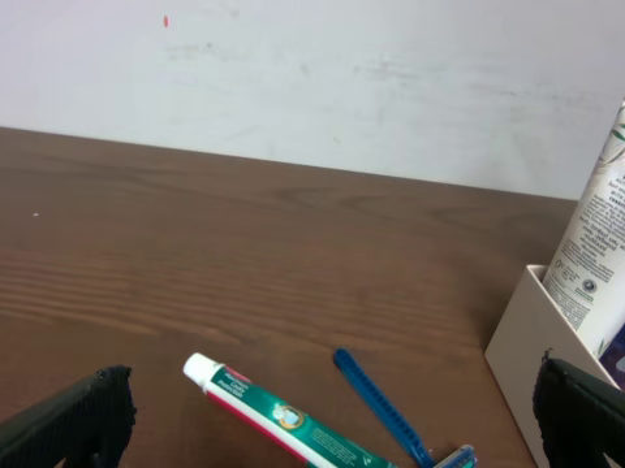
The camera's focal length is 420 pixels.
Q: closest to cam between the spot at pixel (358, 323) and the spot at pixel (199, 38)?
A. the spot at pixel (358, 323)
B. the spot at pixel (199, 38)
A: A
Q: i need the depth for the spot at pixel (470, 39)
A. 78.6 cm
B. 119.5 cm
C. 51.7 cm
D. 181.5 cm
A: C
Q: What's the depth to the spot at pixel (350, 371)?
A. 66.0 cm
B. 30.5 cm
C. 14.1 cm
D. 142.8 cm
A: B
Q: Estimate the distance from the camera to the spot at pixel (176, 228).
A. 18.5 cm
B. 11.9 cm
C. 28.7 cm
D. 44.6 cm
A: D
